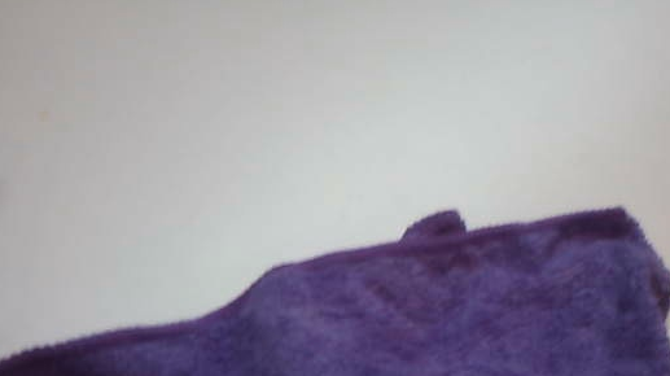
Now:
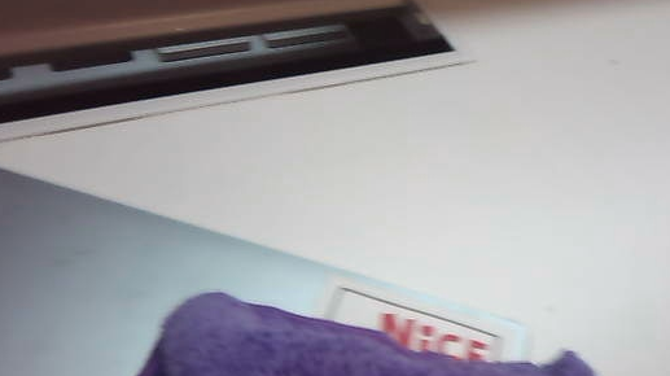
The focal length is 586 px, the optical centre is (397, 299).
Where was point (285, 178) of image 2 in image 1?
out of view
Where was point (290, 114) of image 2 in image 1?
out of view
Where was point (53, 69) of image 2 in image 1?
out of view
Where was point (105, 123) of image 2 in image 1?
out of view
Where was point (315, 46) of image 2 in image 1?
out of view
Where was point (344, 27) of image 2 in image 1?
out of view
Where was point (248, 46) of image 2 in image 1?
out of view
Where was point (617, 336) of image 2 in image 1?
[139, 128]
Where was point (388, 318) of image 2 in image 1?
out of view
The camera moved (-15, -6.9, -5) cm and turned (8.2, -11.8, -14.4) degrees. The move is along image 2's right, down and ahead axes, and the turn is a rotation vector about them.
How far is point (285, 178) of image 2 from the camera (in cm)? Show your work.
Same point in image 1: out of view, so can't triangulate
Depth: about 34.0 cm
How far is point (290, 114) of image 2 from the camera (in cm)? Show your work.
Same point in image 1: out of view, so can't triangulate
Depth: about 37.3 cm
